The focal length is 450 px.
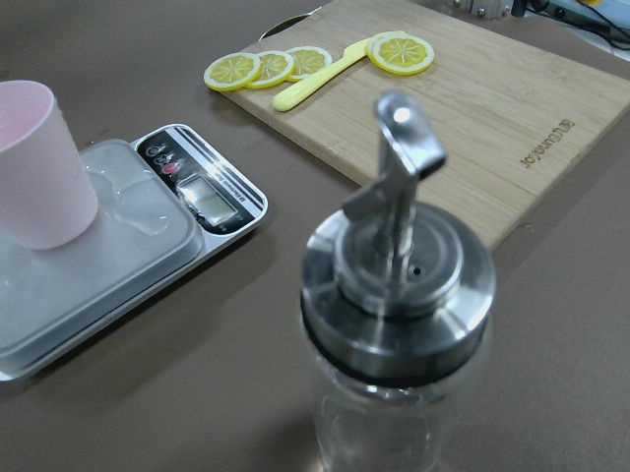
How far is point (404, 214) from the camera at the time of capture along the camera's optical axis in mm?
102

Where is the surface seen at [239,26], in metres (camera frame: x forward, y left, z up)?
(0.542, 0.091, 0.249)

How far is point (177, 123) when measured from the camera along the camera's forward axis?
1.424 feet

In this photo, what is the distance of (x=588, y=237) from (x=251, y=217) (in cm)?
23.5

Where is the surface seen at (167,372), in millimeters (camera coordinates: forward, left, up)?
(278, 91, -84)

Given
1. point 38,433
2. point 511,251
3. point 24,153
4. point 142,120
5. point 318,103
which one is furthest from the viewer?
point 142,120

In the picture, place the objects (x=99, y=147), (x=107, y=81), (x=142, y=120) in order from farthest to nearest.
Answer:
(x=107, y=81)
(x=142, y=120)
(x=99, y=147)

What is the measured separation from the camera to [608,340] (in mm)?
269

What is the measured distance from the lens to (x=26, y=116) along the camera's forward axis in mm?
278

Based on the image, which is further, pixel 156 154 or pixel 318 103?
pixel 318 103

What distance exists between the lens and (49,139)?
0.811ft

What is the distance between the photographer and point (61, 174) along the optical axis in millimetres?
263

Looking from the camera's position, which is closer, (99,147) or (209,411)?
(209,411)

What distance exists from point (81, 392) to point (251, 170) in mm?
205

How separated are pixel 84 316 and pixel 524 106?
1.206ft

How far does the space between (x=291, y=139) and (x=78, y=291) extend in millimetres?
211

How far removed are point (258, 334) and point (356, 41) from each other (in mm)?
326

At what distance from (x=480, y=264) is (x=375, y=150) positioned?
259mm

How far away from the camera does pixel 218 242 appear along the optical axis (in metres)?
0.311

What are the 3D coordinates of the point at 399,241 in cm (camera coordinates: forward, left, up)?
(10.8, -2.0, -0.2)

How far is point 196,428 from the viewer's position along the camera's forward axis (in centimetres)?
25.6

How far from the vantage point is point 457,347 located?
110 millimetres

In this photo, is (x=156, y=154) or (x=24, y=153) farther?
(x=156, y=154)
